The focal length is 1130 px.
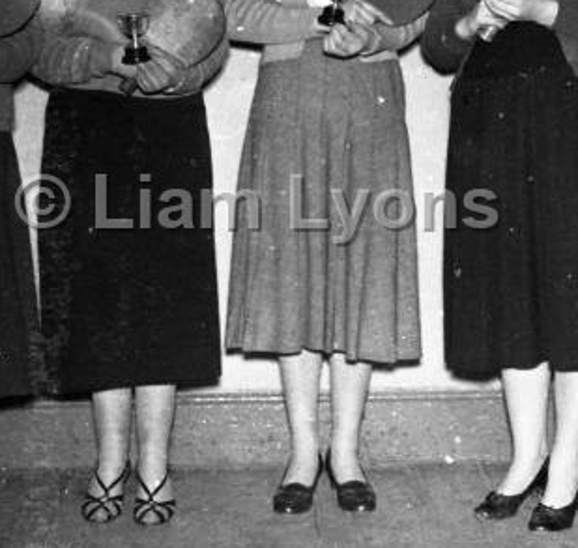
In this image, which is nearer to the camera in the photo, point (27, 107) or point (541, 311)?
point (541, 311)

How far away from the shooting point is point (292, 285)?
357 centimetres

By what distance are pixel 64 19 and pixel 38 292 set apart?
1.00 metres

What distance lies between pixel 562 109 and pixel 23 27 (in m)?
1.66

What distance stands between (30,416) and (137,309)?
94 centimetres

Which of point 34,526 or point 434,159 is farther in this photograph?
point 434,159

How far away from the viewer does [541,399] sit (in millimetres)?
3628

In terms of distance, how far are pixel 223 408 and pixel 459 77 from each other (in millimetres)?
1530

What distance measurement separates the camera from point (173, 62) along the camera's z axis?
10.9ft

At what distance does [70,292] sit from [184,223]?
1.37ft

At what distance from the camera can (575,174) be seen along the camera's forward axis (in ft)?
11.2

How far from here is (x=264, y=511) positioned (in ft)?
12.3

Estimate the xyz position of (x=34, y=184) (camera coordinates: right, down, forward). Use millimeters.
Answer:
(-951, -335, 4195)

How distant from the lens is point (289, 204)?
357 cm

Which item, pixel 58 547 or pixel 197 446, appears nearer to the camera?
pixel 58 547

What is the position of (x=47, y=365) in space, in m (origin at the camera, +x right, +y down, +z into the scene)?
(-0.76, 0.29, 3.56)

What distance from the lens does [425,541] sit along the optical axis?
344 centimetres

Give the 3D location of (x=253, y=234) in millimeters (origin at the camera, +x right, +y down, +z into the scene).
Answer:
(-113, -125, 3595)

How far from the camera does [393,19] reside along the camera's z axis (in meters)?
3.34

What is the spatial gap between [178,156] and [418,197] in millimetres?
1167

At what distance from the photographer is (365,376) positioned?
3722 millimetres
